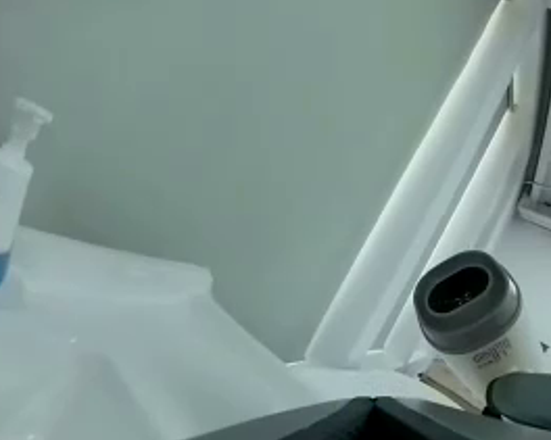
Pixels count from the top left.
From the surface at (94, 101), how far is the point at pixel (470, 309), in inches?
21.4 inches
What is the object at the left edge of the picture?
A pump bottle with blue liquid
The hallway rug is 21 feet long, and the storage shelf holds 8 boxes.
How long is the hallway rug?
The hallway rug is 21 feet long.
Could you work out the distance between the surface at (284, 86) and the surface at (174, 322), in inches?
20.3 inches
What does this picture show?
It shows a plain grey-green wall with a shiny white surface below it, a pump bottle on one side, and a white container with a dark grey top beside white framing on the other.
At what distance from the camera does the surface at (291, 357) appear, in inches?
43.4 inches
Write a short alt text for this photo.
A tilted view of a pale wall, a glossy white surface and a few containers near a window or door frame.
